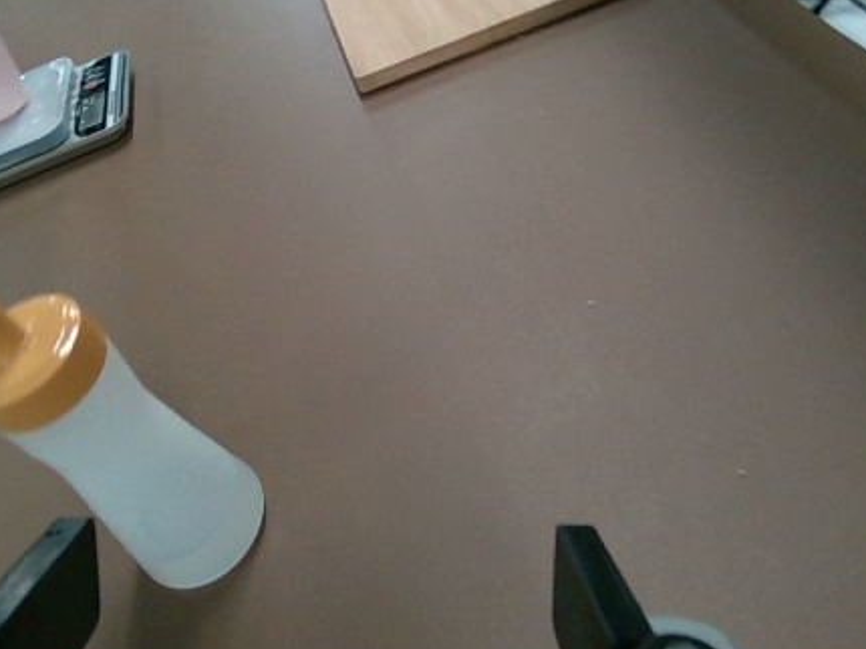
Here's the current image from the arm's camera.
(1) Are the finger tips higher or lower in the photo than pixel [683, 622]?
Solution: Higher.
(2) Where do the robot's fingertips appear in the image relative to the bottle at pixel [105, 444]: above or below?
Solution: Below.
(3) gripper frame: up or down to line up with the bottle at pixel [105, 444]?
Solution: Down.
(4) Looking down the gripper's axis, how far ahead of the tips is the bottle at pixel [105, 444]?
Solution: 0.147 meters.
